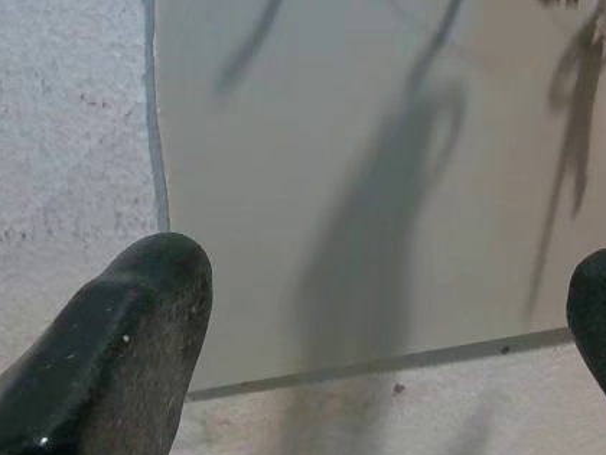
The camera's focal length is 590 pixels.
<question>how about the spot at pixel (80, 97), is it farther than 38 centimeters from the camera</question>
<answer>nope</answer>
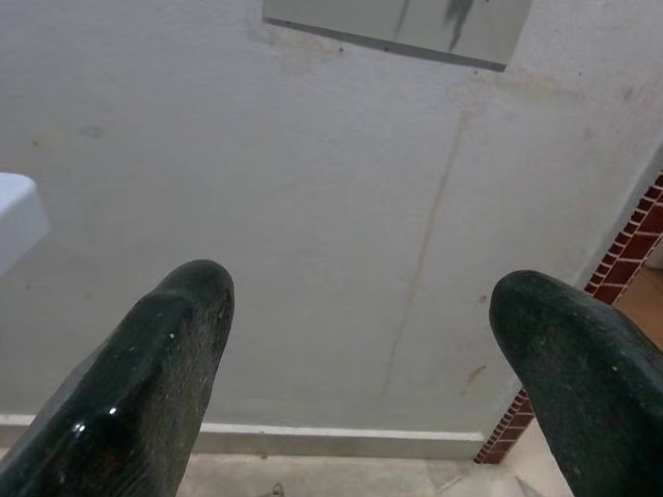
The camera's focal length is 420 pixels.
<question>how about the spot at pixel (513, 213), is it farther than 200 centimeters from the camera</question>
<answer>nope</answer>
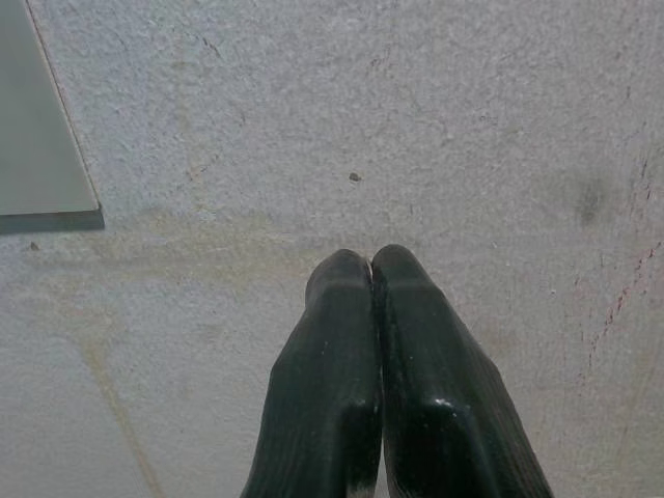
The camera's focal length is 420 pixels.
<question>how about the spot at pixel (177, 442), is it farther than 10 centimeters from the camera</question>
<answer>yep</answer>
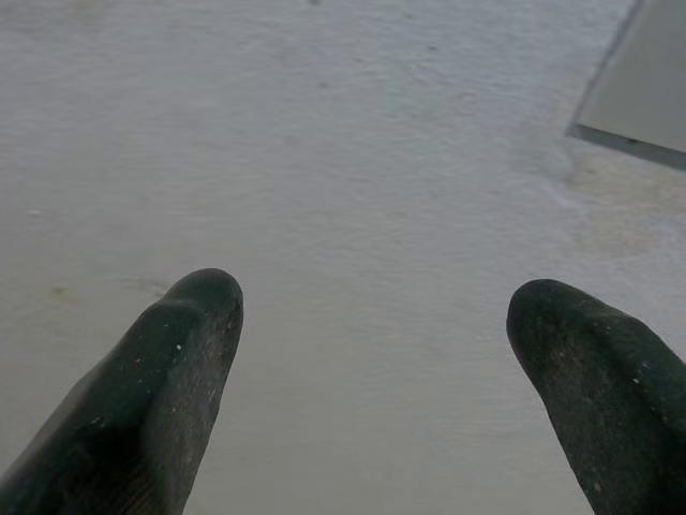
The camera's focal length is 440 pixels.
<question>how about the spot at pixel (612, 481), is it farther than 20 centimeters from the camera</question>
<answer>nope</answer>
